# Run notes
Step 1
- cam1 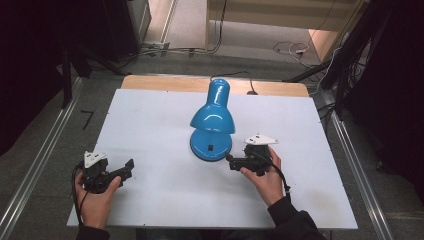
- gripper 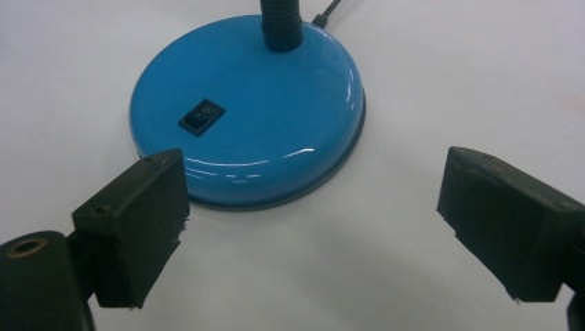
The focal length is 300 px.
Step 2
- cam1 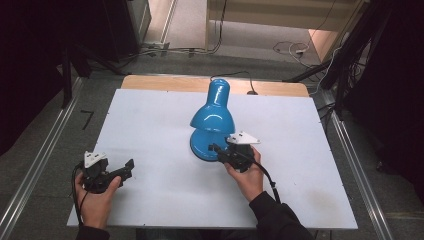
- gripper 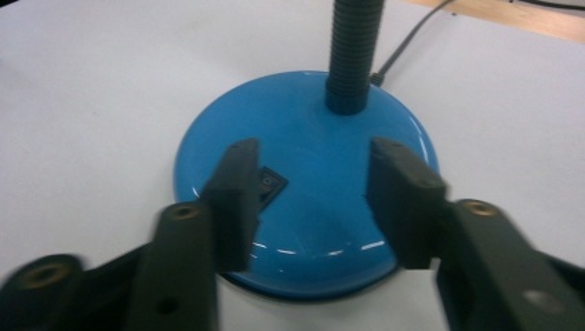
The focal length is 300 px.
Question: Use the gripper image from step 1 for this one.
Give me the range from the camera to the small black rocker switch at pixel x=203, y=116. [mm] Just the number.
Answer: 159

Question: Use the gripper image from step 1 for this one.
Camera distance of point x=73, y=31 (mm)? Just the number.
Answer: 251

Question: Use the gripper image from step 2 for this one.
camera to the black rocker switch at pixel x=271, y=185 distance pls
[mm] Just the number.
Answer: 140

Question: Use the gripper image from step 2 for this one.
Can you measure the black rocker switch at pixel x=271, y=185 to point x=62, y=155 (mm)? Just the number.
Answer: 143

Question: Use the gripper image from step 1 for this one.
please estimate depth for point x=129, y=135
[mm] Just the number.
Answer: 188

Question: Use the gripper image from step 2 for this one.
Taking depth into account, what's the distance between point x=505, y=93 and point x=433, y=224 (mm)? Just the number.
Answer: 190

